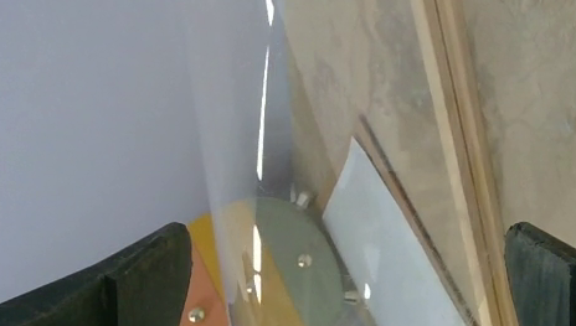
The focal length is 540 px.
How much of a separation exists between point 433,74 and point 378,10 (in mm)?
75

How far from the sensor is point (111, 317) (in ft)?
0.34

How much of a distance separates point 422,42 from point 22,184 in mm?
521

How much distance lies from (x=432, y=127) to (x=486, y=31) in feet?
0.35

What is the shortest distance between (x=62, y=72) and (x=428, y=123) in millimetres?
382

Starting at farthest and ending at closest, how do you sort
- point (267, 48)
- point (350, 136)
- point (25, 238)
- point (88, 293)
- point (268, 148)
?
point (268, 148) → point (25, 238) → point (267, 48) → point (350, 136) → point (88, 293)

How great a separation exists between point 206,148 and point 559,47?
0.58m

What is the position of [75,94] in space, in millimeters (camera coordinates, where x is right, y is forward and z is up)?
(-222, 601, 71)

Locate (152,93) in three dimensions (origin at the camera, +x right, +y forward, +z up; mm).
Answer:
(-154, 647, 80)

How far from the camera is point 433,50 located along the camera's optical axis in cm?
33.1

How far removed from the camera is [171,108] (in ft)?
2.22

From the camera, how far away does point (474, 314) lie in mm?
429

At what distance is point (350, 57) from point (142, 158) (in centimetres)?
36.2

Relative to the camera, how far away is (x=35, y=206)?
70.5cm

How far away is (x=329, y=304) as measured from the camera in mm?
722

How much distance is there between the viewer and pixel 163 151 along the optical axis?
73.2 cm

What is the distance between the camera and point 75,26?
53.9 centimetres

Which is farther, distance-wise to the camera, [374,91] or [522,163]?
[374,91]

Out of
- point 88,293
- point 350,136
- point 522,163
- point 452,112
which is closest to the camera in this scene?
point 88,293

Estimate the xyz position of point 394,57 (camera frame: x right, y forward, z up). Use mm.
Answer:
(79, 392, 77)

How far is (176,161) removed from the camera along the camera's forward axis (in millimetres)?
760

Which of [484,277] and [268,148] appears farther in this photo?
[268,148]

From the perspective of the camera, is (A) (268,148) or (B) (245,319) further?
(A) (268,148)
